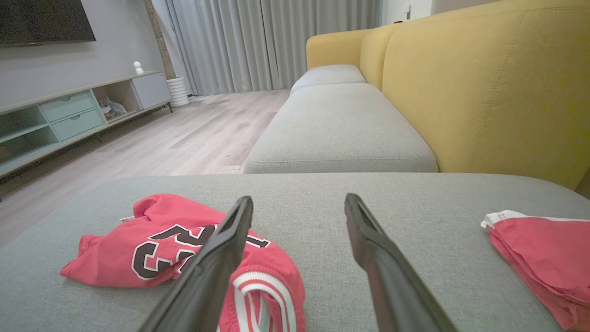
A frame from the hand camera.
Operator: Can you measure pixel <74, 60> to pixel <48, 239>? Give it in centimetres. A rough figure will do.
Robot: 268
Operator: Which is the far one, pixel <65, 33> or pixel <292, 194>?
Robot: pixel <65, 33>
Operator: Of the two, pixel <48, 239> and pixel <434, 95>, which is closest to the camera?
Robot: pixel <48, 239>
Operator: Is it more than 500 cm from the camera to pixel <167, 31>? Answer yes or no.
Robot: no
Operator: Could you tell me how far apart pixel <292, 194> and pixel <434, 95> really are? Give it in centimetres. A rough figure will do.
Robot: 59
